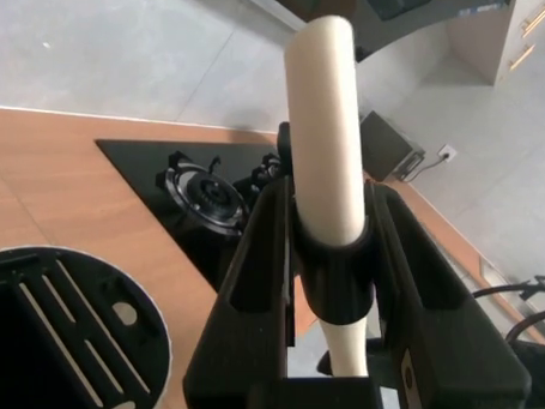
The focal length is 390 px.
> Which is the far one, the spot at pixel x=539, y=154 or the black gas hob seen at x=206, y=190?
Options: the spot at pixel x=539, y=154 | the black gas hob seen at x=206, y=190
the spot at pixel x=539, y=154
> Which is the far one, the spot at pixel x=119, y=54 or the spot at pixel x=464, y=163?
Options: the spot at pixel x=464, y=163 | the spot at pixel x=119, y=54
the spot at pixel x=464, y=163
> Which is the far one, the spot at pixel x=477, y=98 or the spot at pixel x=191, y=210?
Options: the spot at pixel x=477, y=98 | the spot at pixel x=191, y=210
the spot at pixel x=477, y=98
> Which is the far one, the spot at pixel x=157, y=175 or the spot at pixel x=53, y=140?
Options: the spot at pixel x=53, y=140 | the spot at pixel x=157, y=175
the spot at pixel x=157, y=175
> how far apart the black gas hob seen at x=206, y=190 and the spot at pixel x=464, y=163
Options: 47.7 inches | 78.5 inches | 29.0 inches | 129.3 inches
47.7 inches
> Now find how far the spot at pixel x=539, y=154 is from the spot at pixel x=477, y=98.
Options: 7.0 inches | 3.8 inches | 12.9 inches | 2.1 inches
12.9 inches
